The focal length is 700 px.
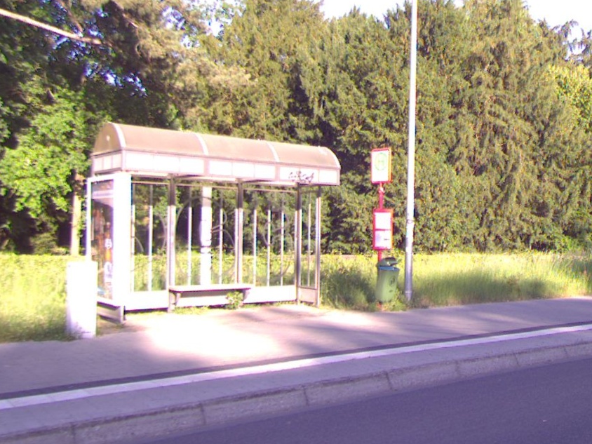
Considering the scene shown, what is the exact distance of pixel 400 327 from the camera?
1019 cm

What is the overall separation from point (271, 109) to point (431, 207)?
569 inches

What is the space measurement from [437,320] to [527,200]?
32.3 m

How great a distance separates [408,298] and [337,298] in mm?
1356

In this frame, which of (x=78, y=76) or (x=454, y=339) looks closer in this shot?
(x=454, y=339)

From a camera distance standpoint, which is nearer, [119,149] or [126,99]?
[119,149]

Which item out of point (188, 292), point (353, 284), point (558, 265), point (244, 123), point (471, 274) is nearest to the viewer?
point (188, 292)

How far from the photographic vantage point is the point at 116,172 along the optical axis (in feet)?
39.2

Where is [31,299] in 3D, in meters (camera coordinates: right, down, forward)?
(-4.10, 1.18, 11.76)

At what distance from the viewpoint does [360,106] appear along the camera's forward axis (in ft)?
126

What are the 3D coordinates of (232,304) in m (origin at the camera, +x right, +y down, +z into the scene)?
(-1.12, 1.45, 13.07)

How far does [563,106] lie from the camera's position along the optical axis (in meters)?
39.1

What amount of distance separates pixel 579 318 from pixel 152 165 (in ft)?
23.5

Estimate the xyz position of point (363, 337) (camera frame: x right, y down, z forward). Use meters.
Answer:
(0.91, 1.47, 9.18)

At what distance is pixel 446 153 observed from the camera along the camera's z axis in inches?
1606

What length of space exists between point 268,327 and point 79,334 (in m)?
2.50

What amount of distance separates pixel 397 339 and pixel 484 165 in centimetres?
3424

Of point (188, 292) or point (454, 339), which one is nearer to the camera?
point (454, 339)

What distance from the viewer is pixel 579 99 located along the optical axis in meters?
45.1

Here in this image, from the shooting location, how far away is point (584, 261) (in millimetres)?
18297

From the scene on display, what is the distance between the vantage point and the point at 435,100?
38.8 meters

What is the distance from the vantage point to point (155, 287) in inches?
547

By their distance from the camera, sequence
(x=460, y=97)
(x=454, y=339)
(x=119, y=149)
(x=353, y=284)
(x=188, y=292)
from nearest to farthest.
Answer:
(x=454, y=339)
(x=119, y=149)
(x=188, y=292)
(x=353, y=284)
(x=460, y=97)
